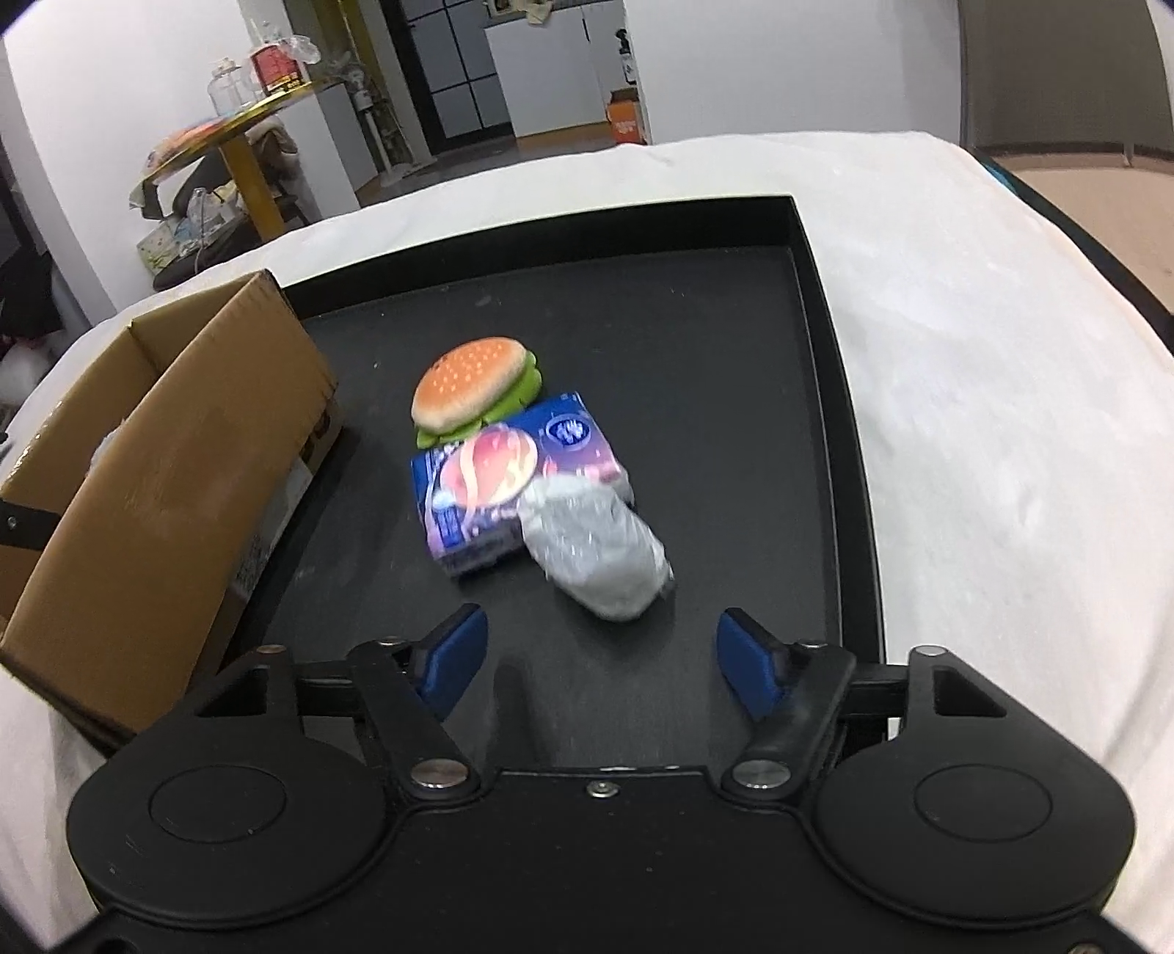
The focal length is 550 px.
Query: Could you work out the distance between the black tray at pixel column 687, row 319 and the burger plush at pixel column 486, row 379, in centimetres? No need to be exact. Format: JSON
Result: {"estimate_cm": 11}
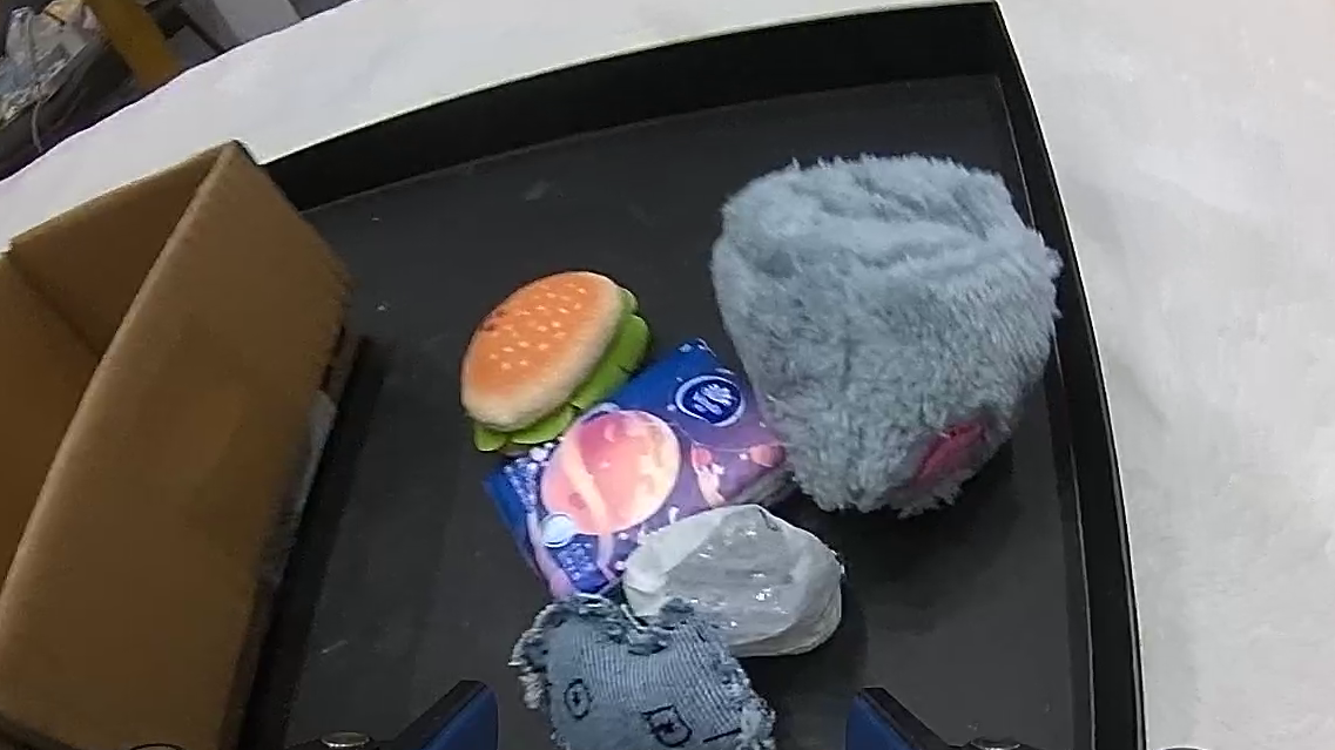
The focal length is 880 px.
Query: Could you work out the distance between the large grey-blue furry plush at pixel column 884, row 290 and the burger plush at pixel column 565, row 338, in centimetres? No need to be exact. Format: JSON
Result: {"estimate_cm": 10}
